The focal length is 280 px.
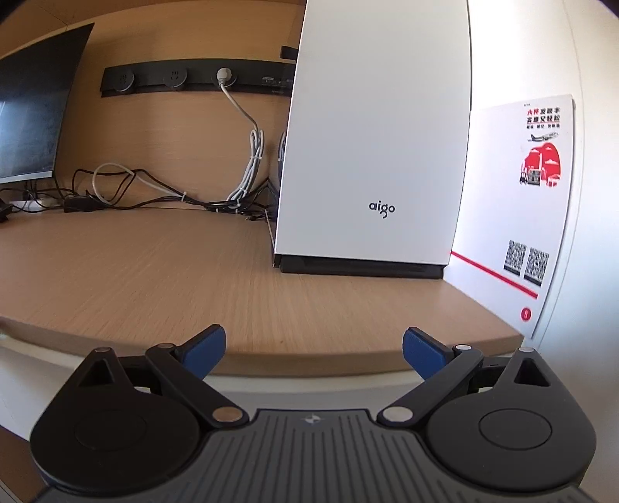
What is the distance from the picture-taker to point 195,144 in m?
0.58

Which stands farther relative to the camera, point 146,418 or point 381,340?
point 381,340

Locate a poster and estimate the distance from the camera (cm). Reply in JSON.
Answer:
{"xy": [533, 193], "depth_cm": 18.1}

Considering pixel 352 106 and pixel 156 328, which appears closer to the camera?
pixel 156 328

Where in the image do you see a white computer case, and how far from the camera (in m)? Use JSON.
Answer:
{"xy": [379, 135], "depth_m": 0.254}

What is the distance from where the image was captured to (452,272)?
0.29 metres

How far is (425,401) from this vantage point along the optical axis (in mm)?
60

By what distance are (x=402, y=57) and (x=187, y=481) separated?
13.23 inches

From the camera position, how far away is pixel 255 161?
60.5 cm

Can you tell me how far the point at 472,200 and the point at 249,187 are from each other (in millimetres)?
474

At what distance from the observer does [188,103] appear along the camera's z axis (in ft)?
1.78

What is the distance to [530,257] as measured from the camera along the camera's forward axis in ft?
0.61

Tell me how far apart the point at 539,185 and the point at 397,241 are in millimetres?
156

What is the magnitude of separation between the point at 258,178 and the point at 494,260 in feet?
1.74

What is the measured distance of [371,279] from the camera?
287mm

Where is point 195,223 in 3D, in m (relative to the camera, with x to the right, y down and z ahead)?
(-0.192, -0.067, 0.461)

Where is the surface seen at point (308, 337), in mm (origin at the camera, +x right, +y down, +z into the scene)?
(0, 45, 174)

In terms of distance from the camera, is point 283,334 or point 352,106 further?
point 352,106

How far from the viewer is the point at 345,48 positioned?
22.1 cm
